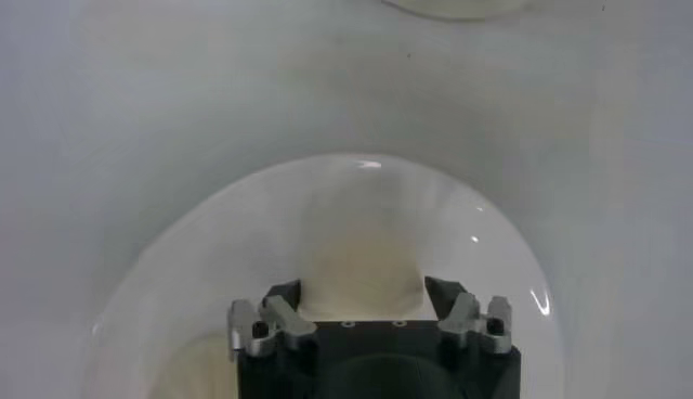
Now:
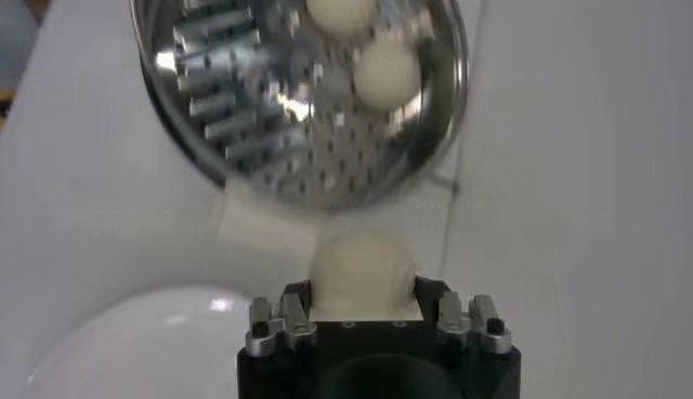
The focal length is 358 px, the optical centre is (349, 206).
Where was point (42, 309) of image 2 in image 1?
[90, 224]
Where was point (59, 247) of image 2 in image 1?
[92, 109]
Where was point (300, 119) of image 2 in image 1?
out of view
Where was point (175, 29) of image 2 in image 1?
out of view
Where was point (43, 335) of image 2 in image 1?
[103, 269]
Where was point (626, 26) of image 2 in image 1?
out of view
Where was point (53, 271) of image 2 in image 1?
[93, 154]
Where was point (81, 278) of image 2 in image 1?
[143, 163]
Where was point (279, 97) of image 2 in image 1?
out of view
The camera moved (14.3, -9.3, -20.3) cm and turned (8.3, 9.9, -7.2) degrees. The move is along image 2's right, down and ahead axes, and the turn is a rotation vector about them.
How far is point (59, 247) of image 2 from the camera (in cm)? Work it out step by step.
Match in image 1: (92, 109)
Lens distortion: small
Without the rotation = (92, 109) rotated by (-8.3, -9.9, 7.2) degrees = (11, 114)
Shift in y = 114 - 247 = -133 px
Pixels from centre = 114 - 206 = -92 px
Depth = (focal length * move down - pixels from centre * move ahead) / shift = (358 * (-9.3) - (-92) * (-20.3)) / (-133) = (-3329.4 - 1867.6) / (-133) = -5197 / (-133) = 39.1 cm
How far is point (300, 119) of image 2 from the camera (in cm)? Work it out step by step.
Match in image 1: out of view, so can't triangulate
Depth ~ 36.0 cm
